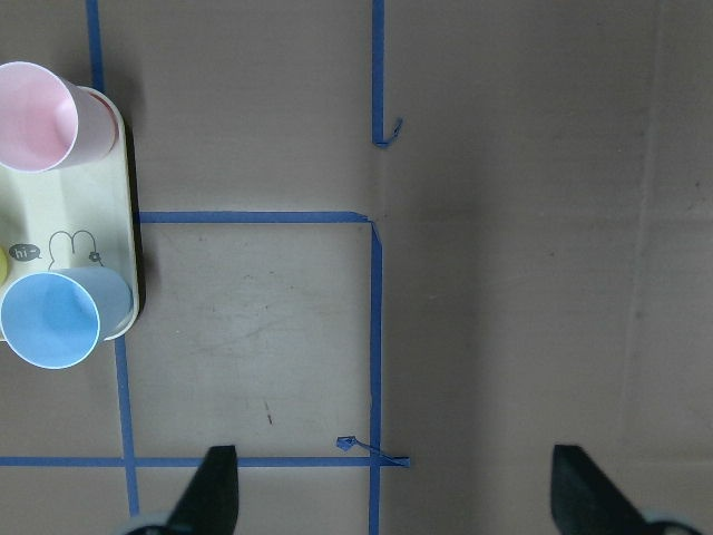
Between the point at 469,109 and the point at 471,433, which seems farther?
the point at 471,433

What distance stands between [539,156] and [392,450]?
309 mm

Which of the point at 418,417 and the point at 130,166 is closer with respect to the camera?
the point at 130,166

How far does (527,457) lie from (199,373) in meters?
0.329

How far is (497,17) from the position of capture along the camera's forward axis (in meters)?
0.436

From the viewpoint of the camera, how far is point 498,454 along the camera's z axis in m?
0.508

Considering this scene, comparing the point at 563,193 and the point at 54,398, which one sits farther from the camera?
the point at 54,398

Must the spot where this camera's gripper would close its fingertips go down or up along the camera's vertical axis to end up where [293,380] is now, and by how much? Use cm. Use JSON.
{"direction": "down", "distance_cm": 4.8}

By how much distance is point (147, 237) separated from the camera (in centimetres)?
46.9

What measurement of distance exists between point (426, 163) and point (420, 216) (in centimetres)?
4.7

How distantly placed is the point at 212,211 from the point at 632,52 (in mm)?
391

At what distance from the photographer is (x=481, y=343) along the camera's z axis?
1.600 ft

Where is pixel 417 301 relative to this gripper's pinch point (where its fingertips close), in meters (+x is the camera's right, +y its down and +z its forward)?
(0.041, -0.028, 0.320)

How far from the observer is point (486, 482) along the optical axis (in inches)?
20.23

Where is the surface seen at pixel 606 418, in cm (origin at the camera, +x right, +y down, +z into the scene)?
(24.1, 14.5, 50.3)

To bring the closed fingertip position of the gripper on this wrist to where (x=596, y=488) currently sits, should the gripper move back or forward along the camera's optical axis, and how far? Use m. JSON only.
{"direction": "back", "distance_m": 0.040}

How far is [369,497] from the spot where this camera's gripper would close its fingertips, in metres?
0.393

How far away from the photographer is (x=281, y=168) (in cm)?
45.8

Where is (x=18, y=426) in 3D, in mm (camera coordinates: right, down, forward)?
(-331, 152, 500)

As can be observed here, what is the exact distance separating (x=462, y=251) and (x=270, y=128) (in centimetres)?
20.4

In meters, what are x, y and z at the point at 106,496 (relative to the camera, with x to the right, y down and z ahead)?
(-0.252, 0.226, 0.513)

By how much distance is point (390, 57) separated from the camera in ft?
1.448

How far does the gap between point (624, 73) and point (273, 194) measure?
1.059 feet

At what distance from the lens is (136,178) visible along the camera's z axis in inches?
18.11

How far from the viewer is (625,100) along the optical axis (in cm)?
45.0
